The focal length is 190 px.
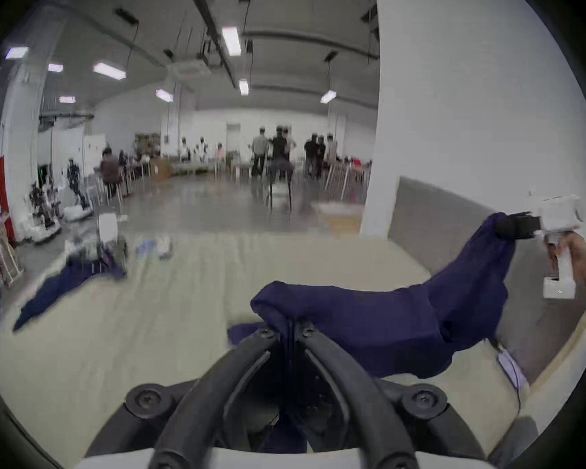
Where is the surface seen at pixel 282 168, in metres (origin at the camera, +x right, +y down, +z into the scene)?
(-0.163, -1.055, 2.964)

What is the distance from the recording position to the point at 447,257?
0.651 meters

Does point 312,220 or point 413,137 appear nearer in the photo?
point 413,137

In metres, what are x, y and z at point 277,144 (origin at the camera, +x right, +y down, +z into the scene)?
(-0.480, -2.808, 5.607)

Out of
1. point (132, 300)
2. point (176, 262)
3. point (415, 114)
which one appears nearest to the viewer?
point (132, 300)

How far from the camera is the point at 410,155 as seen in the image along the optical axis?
36.92 inches

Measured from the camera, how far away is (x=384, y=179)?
47.98 inches

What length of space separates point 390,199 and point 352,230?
1.522m

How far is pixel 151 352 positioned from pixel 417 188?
1227 mm

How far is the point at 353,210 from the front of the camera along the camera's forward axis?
3.643m

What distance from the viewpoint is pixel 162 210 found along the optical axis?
2.970m

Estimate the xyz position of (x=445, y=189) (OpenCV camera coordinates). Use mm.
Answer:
(711, -216, 705)

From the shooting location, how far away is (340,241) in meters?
1.060

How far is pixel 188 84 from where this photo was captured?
5047 millimetres

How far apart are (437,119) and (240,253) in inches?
46.82

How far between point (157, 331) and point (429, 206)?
114.7 centimetres

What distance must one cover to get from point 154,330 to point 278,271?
486mm

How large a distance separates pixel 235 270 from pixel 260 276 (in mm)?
104

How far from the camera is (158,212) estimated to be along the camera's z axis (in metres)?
2.883

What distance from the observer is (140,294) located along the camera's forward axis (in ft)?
1.655

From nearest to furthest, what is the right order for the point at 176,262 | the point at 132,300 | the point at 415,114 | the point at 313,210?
the point at 132,300 → the point at 176,262 → the point at 415,114 → the point at 313,210

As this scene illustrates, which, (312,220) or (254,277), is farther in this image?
(312,220)

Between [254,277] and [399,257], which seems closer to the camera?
[254,277]
